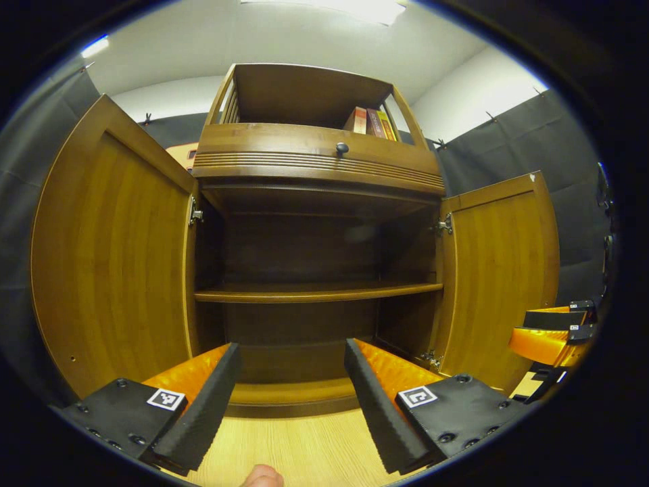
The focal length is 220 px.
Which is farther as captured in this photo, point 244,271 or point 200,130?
point 200,130

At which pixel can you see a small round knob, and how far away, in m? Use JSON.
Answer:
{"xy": [341, 147], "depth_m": 0.400}

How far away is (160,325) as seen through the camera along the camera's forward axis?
0.202 metres

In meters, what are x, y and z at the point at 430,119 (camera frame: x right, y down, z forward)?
(0.981, -1.197, 1.415)

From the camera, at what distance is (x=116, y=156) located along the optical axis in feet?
0.372

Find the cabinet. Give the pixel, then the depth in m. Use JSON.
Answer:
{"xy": [317, 162], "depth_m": 0.407}

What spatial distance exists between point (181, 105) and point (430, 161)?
58.44 inches

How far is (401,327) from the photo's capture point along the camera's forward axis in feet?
2.048

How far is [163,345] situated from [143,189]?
231 mm

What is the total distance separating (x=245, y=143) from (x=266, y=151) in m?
0.050

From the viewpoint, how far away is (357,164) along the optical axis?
43.0 centimetres

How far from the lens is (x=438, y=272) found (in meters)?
0.481

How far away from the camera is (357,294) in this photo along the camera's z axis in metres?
0.412

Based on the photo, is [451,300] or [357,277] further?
[357,277]

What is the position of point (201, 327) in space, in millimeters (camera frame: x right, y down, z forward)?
(-234, 187, 341)

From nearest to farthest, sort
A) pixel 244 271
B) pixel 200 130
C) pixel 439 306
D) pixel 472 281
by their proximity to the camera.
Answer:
pixel 472 281 → pixel 439 306 → pixel 244 271 → pixel 200 130

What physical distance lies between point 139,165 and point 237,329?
688mm

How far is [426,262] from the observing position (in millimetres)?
535

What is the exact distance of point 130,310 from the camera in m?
0.144
